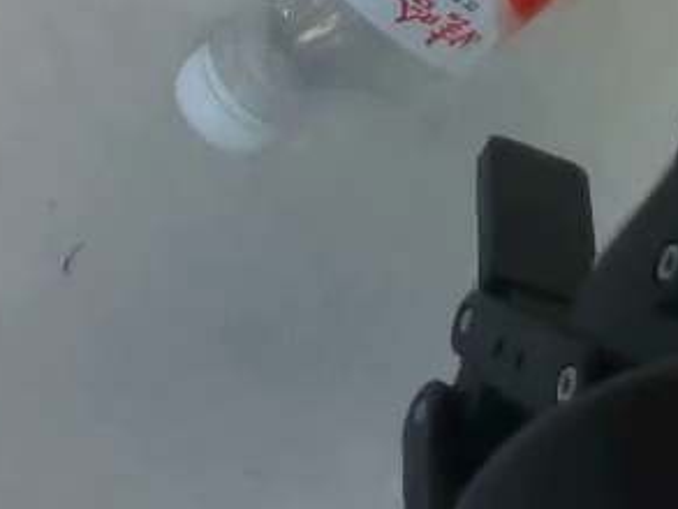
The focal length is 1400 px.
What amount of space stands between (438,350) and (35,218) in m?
0.14

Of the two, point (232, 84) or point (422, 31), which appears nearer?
point (422, 31)

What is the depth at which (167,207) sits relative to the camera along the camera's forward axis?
1.522 feet

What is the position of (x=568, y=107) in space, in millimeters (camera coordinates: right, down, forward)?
(70, -45, 423)

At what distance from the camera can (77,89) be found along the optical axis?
17.01 inches

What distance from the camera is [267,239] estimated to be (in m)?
0.47

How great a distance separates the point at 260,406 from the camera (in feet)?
1.74

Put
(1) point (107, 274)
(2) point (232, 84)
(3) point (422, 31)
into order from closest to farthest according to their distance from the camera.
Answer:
(3) point (422, 31) → (2) point (232, 84) → (1) point (107, 274)

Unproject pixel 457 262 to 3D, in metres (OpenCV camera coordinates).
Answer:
(0.040, 0.003, 0.473)

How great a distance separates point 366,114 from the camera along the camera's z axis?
0.43 metres

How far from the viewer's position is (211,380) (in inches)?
20.58

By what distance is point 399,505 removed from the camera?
0.57 m

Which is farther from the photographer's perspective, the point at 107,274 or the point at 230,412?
the point at 230,412

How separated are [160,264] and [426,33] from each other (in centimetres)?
18.0

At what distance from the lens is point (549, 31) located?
40.5 centimetres

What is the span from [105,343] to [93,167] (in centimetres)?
8.3

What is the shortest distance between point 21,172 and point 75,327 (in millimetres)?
72

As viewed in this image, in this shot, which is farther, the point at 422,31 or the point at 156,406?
the point at 156,406

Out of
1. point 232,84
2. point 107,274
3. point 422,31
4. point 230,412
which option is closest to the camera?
point 422,31

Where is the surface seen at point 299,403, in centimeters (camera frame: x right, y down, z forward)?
(-1.4, 5.5, 52.9)

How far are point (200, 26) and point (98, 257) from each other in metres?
0.10

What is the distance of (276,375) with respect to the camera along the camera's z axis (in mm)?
519
